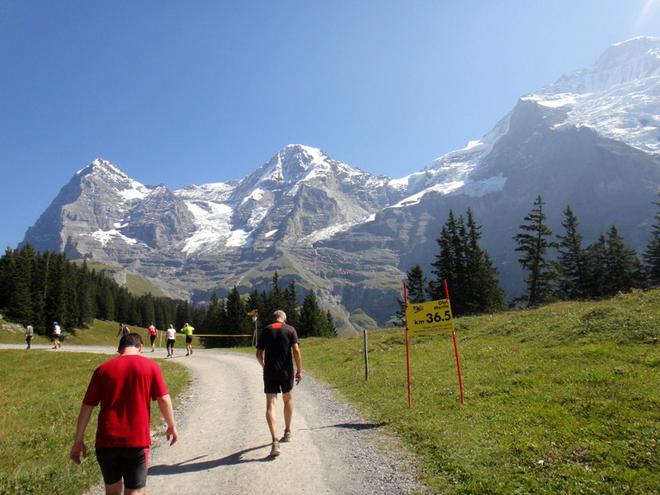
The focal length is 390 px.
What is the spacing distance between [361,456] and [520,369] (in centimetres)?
864

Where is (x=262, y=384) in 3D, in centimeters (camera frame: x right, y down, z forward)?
(-319, 648, 1828)

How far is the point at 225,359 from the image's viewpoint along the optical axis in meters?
31.0

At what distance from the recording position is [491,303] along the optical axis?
5603 centimetres

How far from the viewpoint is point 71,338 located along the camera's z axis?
221 ft

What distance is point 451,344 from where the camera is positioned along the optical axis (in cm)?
2431

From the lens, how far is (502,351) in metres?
18.6

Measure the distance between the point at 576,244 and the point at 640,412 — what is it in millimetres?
57461

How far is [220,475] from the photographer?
7465 millimetres

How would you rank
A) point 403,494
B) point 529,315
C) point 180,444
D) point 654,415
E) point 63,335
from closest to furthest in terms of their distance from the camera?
point 403,494 → point 654,415 → point 180,444 → point 529,315 → point 63,335

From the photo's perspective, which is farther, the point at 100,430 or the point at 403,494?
the point at 403,494

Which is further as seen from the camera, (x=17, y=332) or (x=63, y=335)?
(x=63, y=335)

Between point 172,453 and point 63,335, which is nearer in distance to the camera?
point 172,453

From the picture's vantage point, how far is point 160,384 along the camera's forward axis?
5.52m

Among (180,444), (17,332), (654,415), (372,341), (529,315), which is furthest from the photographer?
(17,332)

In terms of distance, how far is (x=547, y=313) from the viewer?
25.2 meters

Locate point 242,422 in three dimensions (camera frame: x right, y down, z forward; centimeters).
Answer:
(-258, 521, 1145)

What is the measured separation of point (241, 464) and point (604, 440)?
7337 millimetres

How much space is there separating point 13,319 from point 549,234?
79.7 m

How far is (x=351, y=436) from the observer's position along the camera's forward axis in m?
9.93

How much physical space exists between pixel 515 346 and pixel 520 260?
35.9 metres

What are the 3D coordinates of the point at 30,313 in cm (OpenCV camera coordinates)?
(-4932, 1095, 6356)

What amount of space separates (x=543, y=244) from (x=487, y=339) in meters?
32.6
